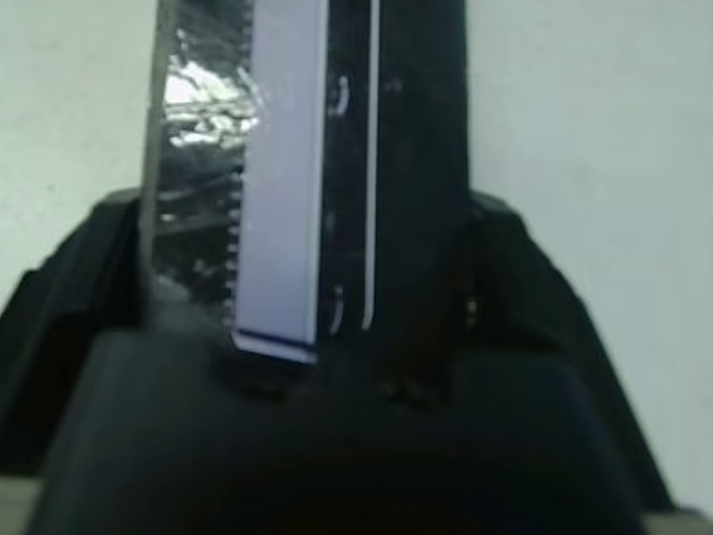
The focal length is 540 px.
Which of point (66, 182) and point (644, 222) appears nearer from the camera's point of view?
point (66, 182)

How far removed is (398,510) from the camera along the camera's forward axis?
46 mm

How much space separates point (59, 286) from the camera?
76 mm

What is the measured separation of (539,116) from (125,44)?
0.368 ft

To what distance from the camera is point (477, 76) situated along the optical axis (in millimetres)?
154

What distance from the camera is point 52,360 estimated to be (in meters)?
0.069

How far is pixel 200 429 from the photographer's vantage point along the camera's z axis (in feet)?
0.158

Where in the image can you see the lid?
(308, 96)

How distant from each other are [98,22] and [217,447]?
11.9cm

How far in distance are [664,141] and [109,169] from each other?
0.507 feet

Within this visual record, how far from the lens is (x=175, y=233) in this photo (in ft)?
0.278

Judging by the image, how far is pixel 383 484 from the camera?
0.155 feet

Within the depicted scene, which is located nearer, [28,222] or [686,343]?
[28,222]

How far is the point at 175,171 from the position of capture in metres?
0.087

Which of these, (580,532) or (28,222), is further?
(28,222)

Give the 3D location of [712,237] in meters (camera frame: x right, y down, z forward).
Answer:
(0.099, -0.009, 0.162)

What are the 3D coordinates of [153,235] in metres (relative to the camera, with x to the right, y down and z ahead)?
(-0.033, -0.005, 0.085)

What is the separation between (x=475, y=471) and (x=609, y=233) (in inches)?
4.72
